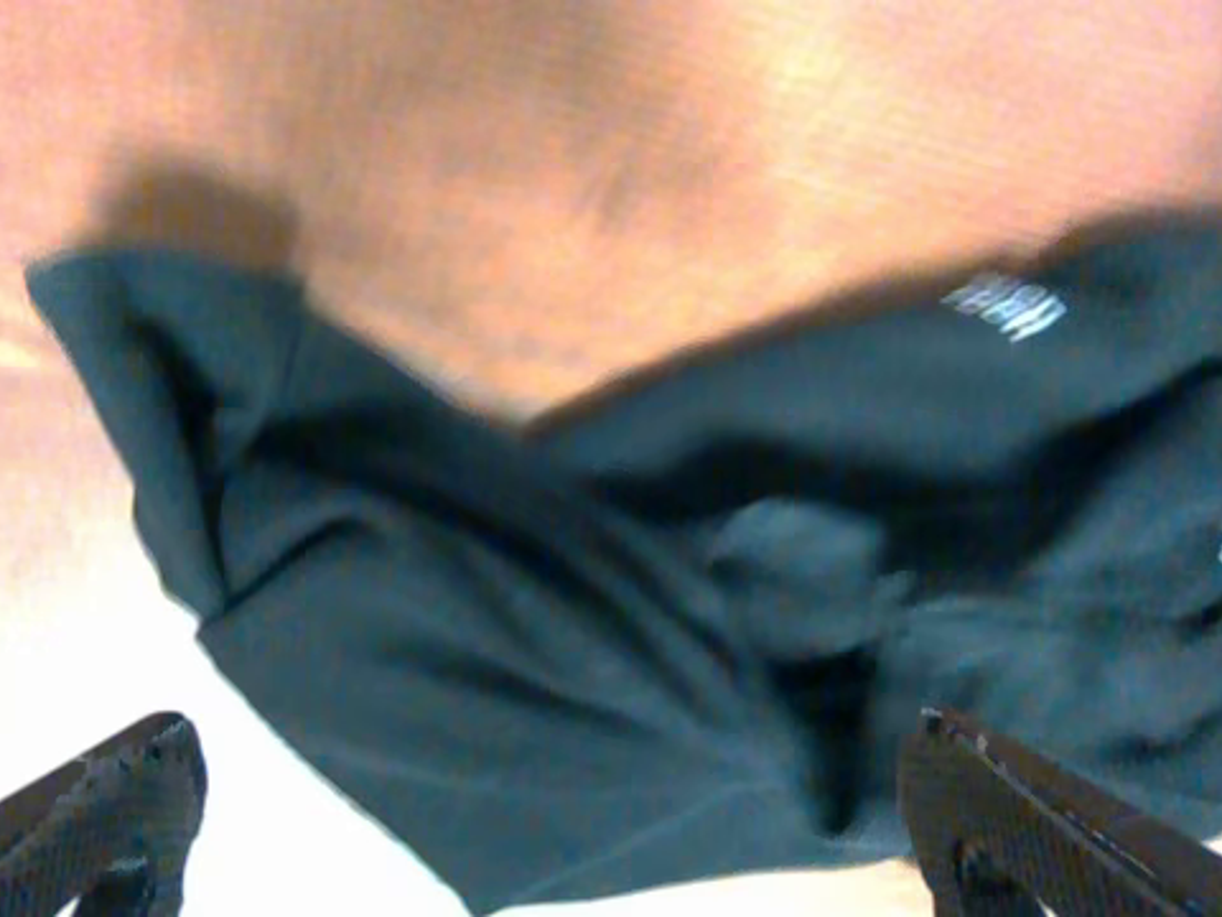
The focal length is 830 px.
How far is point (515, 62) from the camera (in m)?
0.255
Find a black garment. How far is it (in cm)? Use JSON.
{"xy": [596, 632], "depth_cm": 22.9}
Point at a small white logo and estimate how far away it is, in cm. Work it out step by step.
Location: (1022, 306)
Endpoints: (970, 282), (1047, 326)
Size in pixels = √((1047 − 970)² + (326 − 282)²) = 89 px
Real size ≈ 2.8 cm
Depth = focal length × real size ÷ size in pixels = 830 × 2.8 ÷ 89 = 26.1 cm
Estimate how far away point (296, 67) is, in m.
0.242
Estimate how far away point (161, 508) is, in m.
0.207
